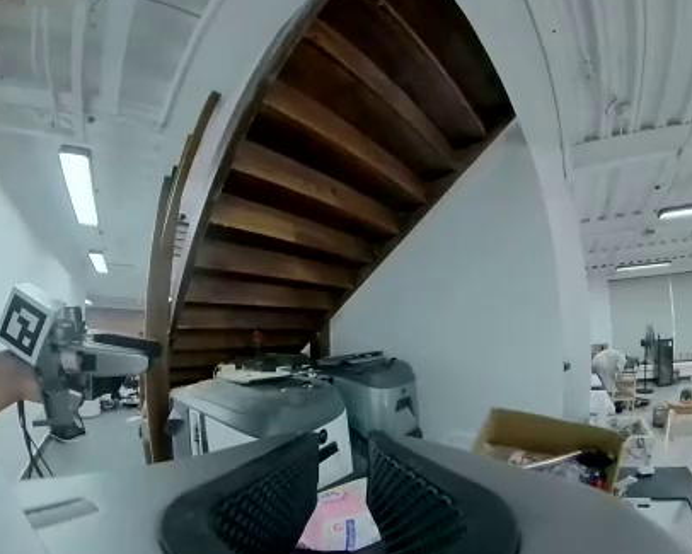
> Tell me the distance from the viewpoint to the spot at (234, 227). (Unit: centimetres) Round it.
116 cm
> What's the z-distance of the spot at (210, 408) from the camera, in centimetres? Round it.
71 cm
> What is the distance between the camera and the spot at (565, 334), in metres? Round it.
1.09 m
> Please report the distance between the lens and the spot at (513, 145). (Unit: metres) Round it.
1.33 m
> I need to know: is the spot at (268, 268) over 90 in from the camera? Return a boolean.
false
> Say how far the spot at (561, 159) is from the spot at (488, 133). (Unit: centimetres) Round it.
59 cm
